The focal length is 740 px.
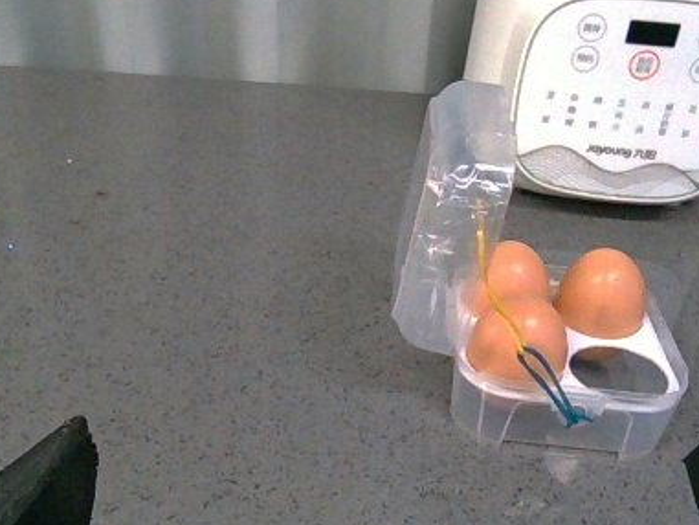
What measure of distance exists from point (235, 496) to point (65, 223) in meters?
0.269

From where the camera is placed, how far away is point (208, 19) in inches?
29.92

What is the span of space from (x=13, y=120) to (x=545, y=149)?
45.7 cm

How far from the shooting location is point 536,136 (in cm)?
51.0

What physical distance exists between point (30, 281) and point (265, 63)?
0.434 metres

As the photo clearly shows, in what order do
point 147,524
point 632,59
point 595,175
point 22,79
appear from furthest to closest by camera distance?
1. point 22,79
2. point 595,175
3. point 632,59
4. point 147,524

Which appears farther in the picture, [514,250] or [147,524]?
[514,250]

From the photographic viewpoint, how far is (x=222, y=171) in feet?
1.881

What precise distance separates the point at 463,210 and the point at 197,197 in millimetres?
297

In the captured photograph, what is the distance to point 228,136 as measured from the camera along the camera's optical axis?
643 millimetres

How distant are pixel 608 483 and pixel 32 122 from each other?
1.834 ft

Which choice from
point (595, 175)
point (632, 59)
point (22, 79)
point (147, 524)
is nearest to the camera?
point (147, 524)

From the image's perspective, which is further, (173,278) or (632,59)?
(632,59)

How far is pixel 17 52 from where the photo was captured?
30.79 inches

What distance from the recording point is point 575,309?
354 mm

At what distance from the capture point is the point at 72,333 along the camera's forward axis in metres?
0.380

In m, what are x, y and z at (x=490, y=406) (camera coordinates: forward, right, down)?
(0.319, 0.061, 0.063)

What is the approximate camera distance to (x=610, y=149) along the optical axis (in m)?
0.507

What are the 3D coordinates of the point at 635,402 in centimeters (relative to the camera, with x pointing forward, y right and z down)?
(30.9, 12.1, 5.9)

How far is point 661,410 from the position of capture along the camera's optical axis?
314 millimetres

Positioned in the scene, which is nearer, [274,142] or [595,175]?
[595,175]

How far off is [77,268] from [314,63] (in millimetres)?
423

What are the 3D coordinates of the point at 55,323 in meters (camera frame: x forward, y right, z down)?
(0.387, -0.158, 0.033)
